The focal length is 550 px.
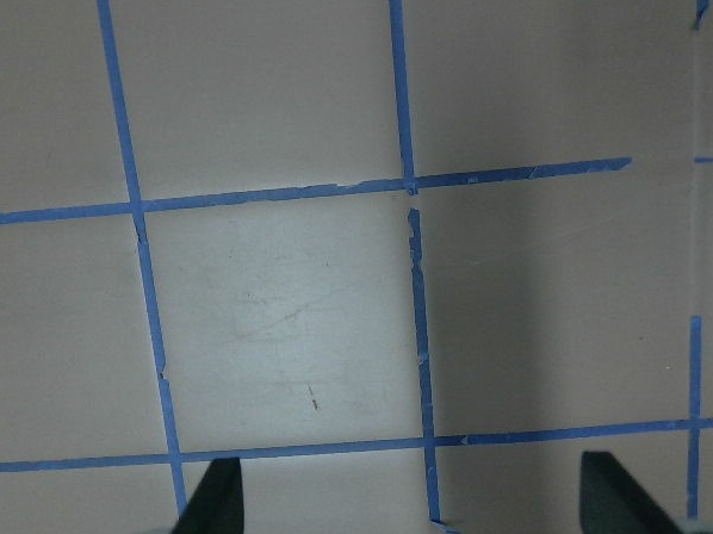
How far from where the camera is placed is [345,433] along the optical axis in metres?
0.515

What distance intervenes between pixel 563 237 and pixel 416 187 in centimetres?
13.3

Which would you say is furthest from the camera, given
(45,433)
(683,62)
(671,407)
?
(45,433)

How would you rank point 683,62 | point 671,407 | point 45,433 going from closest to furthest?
point 683,62 → point 671,407 → point 45,433

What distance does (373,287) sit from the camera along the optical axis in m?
0.490

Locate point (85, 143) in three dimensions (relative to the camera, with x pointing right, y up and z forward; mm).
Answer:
(-233, 106, 479)

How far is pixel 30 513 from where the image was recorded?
1.790ft

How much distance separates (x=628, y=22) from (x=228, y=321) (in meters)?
0.420

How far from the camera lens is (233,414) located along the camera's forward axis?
1.697ft

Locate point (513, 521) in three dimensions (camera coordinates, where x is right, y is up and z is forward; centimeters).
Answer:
(14.9, -24.2, 52.3)

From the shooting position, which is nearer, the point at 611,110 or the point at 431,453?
the point at 611,110

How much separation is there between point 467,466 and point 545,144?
0.299 meters

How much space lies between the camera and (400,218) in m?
0.478

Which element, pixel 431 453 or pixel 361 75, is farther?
pixel 431 453

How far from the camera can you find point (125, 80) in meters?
0.468

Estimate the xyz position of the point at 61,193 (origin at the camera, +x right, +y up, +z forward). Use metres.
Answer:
(-0.258, 0.064, 0.488)

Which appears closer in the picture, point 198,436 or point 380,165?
point 380,165

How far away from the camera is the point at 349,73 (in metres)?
0.458

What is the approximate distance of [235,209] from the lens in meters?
0.483

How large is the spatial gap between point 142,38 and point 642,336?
0.499m

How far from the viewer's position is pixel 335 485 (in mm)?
525

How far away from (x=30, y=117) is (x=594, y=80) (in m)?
0.476

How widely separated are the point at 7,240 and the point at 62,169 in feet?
0.274
